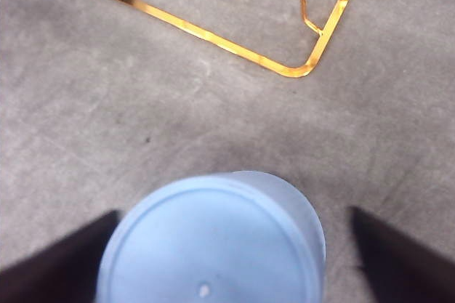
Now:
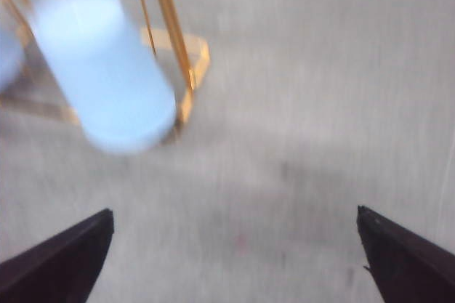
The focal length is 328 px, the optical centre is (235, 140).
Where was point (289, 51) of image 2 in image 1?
out of view
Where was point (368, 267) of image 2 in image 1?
on the gripper
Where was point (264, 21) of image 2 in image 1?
out of view
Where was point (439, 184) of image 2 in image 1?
out of view
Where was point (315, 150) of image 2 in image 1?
out of view
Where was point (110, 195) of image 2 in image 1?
[197, 155]
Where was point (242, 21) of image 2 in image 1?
out of view
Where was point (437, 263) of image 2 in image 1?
on the gripper
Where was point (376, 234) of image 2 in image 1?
on the gripper
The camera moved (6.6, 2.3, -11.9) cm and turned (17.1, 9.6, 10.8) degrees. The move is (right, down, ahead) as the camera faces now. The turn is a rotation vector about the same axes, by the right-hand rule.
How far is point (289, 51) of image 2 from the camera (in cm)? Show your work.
Same point in image 1: out of view, so can't triangulate
Depth by eye ≈ 37.0 cm
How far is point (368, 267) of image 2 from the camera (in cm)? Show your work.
Same point in image 1: it moves with the camera, so can't triangulate
Depth by eye ≈ 10.5 cm
